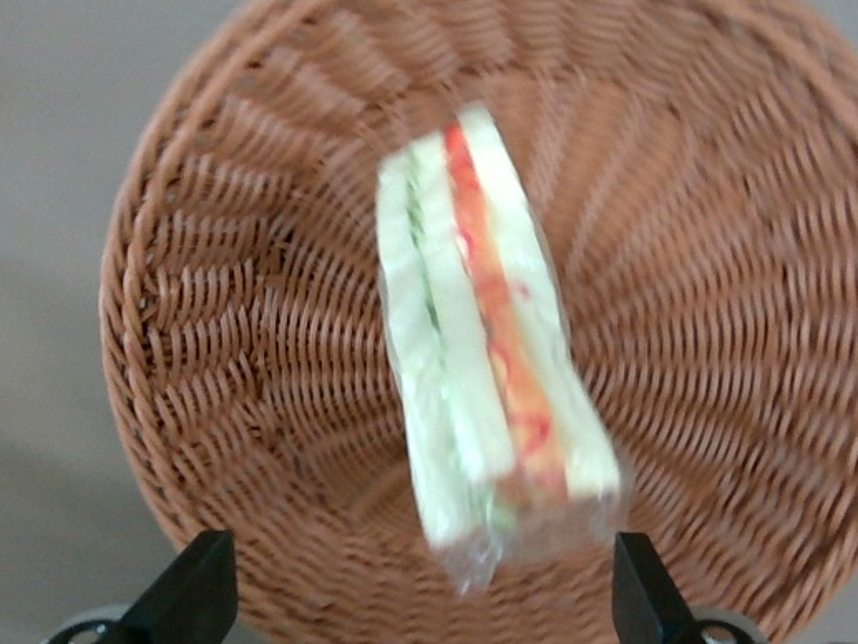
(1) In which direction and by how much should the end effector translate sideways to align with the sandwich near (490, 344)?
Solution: It comes to 1.6 cm right.
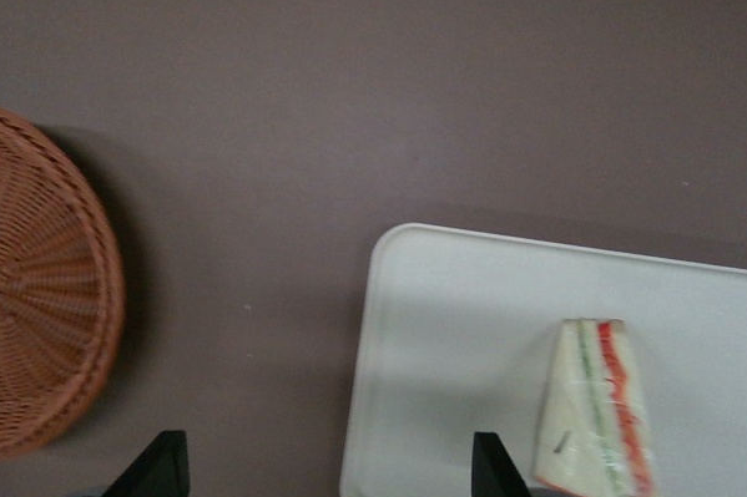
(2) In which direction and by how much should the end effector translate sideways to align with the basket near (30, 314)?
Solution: It comes to 27.8 cm left.
